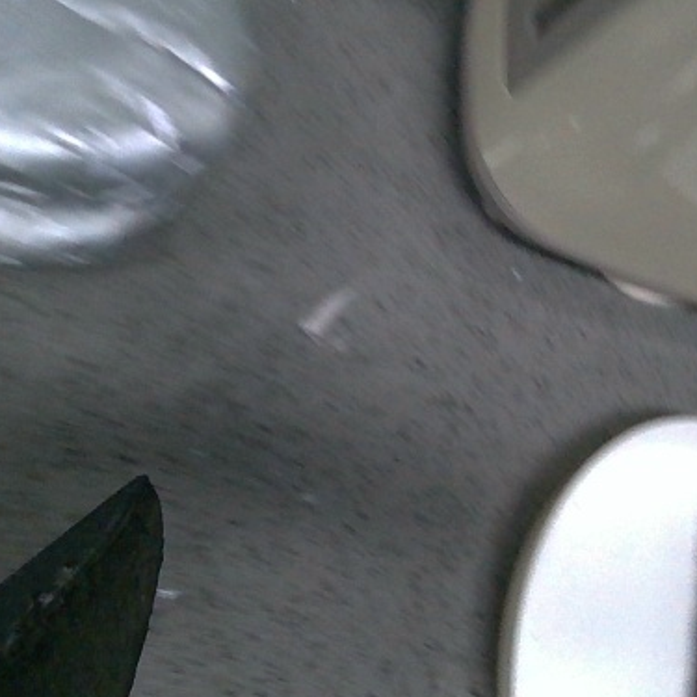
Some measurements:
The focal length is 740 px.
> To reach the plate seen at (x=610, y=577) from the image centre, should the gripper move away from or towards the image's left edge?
away from
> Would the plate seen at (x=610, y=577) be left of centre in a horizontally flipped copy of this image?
yes
